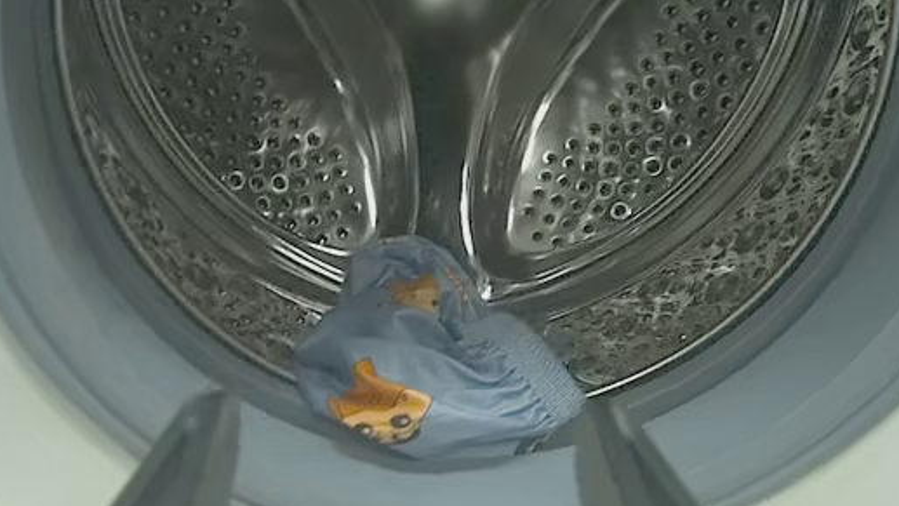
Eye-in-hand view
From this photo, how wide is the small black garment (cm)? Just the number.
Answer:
small black garment not visible
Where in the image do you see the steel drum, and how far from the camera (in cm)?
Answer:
(449, 18), 58.4 cm
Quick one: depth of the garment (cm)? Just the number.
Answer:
37.0
